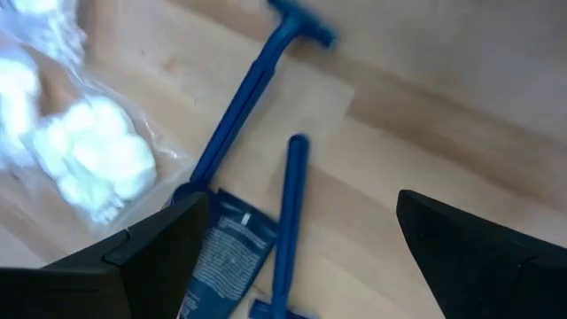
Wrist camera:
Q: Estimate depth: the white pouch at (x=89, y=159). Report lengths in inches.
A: 7.1 in
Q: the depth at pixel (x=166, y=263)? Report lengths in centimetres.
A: 7.4 cm
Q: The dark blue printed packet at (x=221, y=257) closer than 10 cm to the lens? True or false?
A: False
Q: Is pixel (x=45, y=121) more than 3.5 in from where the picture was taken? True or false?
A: True
